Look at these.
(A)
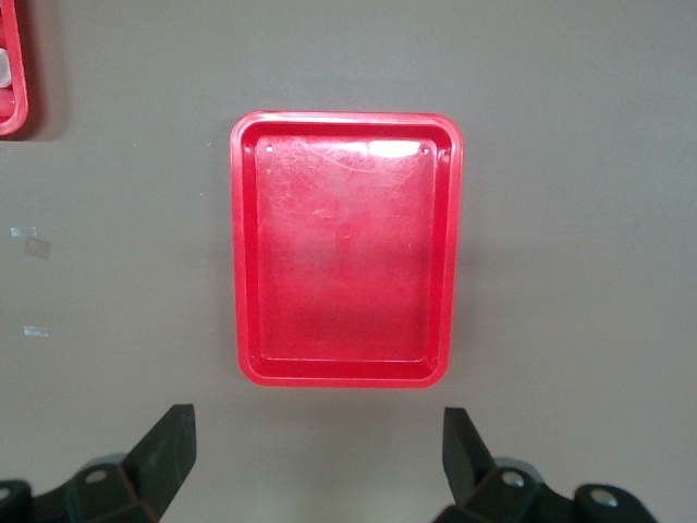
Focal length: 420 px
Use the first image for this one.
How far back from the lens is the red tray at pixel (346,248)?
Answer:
52.6 centimeters
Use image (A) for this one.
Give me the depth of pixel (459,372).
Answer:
56.1 centimeters
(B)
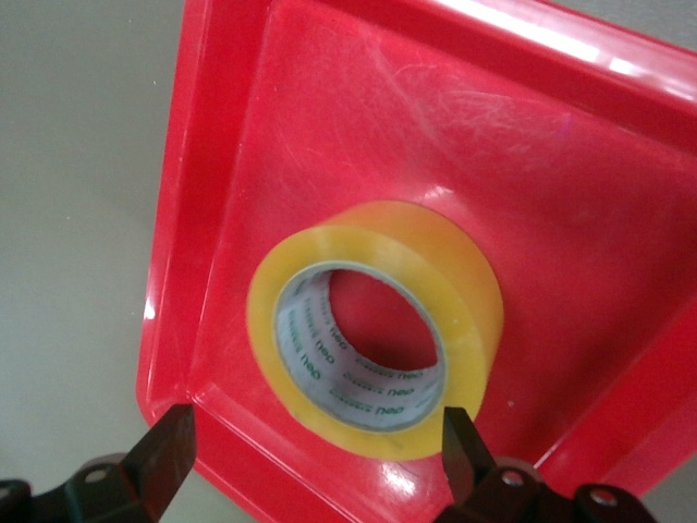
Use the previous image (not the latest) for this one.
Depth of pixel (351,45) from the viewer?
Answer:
48.0 centimeters
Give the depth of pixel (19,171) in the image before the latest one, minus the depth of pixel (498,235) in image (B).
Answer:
32.4 centimeters
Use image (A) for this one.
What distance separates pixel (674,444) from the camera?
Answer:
58.2 centimeters
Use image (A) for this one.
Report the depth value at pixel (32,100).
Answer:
49.1 centimeters
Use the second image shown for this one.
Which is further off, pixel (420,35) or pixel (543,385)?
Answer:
pixel (543,385)
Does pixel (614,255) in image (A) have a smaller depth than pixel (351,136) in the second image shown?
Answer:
no
